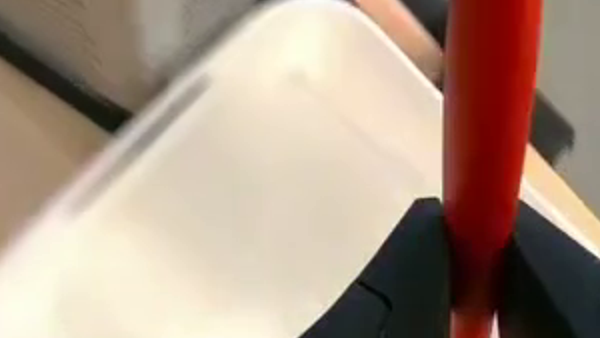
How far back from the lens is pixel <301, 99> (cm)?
25.5 cm
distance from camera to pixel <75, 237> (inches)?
9.5 in
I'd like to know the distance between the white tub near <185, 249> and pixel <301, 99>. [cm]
7.0 cm
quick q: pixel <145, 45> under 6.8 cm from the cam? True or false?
false
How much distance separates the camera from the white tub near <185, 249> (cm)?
25.4 cm
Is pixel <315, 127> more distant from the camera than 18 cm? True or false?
true
